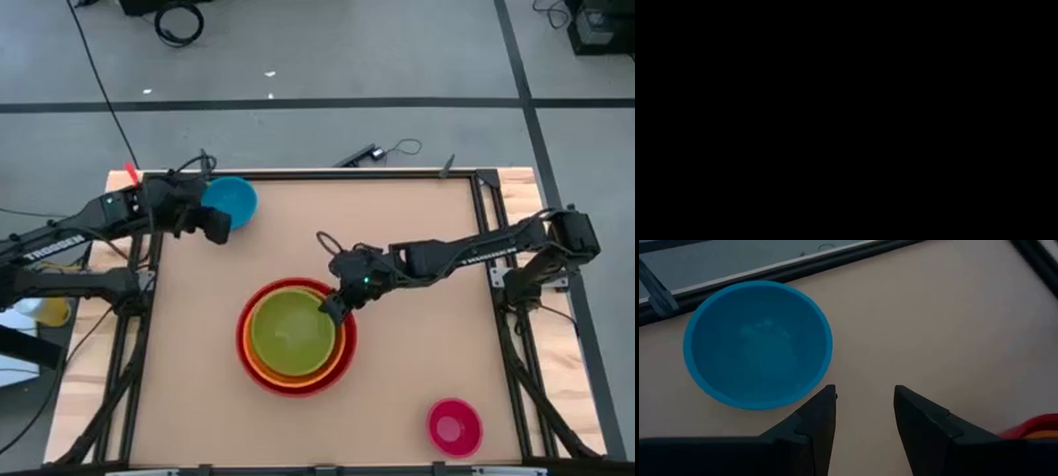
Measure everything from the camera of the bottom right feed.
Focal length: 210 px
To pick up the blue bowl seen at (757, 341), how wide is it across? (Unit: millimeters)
155 mm.
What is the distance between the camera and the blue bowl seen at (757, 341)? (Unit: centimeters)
29.6 cm.
